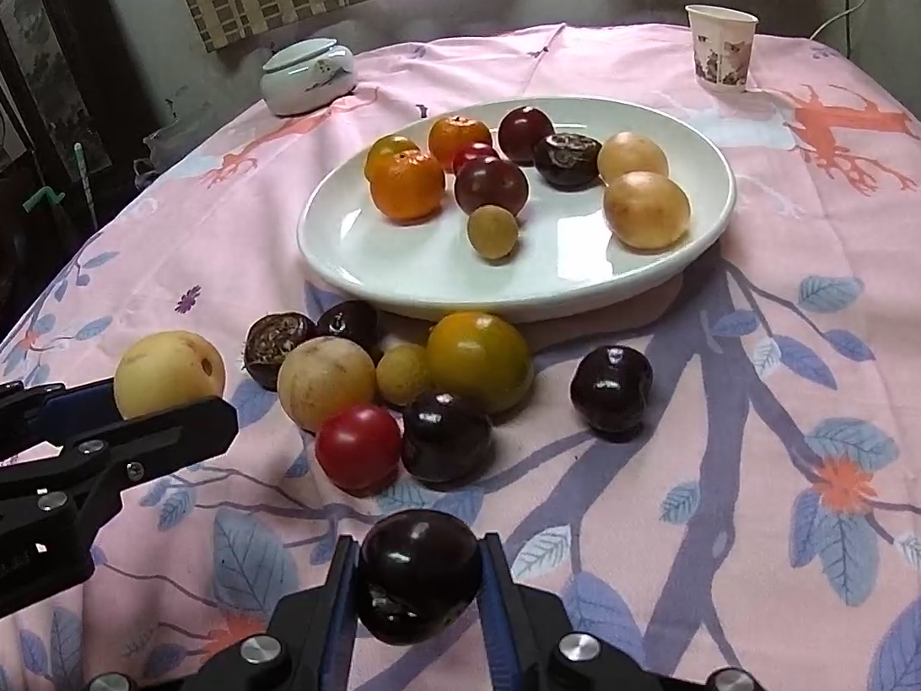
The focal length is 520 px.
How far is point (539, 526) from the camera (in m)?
0.17
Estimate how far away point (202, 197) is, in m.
0.47
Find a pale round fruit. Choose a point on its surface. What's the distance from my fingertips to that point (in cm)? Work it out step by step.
Where the fingertips would meet: pixel (426, 563), depth ≈ 12.9 cm
Pale round fruit: pixel (327, 376), depth ≈ 20.1 cm
Ahead = object depth − fingertip depth = 20.1 − 12.9 = 7.2 cm
Right of the fingertips ≈ -3.8 cm
Down from the fingertips ≈ -5.4 cm
Distance = √(ahead² + right² + down²) = √(7.2² + (-3.8)² + (-5.4)²) = 9.8 cm
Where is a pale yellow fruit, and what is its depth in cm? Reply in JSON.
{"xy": [168, 369], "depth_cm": 14.1}
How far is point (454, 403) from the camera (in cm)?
17.7
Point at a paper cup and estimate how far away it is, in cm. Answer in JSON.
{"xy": [721, 34], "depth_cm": 31.1}
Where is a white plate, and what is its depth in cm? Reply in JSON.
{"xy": [566, 266], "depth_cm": 24.3}
